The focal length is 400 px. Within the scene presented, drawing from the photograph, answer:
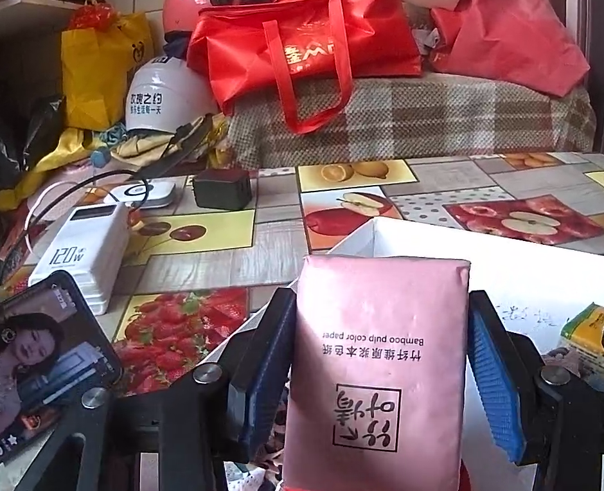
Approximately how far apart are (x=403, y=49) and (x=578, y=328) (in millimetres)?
614

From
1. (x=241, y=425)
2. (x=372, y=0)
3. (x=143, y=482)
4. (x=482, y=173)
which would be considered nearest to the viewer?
(x=241, y=425)

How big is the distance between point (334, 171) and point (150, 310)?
338 mm

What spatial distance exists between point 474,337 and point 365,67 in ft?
2.095

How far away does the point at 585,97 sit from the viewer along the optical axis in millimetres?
599

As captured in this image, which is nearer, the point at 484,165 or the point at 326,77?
the point at 484,165

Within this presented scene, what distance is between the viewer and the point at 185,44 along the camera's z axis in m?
0.703

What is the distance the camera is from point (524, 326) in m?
0.240

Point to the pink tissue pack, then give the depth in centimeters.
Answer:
[378, 377], 9.9 centimeters

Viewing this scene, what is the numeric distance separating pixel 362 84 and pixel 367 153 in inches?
4.98

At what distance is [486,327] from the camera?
0.092 m

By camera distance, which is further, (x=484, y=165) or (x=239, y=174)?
(x=484, y=165)

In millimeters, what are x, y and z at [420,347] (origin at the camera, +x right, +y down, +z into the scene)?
(30, 27, 97)

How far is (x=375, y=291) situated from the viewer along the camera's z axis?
0.105m

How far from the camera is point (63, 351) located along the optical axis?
19.6 centimetres

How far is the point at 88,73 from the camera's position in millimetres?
676

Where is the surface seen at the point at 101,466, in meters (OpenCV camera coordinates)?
(-0.040, 0.042, 0.060)

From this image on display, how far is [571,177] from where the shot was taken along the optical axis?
1.562 ft

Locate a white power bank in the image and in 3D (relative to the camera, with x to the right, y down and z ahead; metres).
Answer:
[82,255], at (-0.186, 0.012, 0.297)
